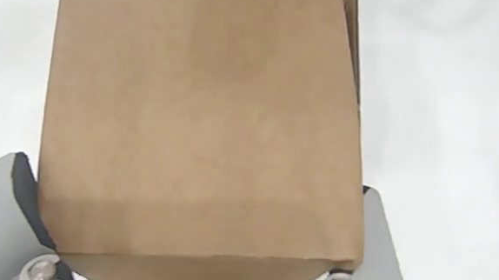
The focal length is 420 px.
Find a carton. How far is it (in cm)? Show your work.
Pixel: (199, 106)
Endpoints: (43, 121), (360, 131)
Span in the image = √((360 − 43)² + (131 − 121)²) = 317 px
Real span ≈ 8.0 cm
Distance = focal length × real span / span in the image = 420 × 8.0 / 317 = 10.6 cm
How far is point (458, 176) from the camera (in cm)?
18.5
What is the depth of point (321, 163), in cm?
10.1
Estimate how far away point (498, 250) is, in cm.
17.6
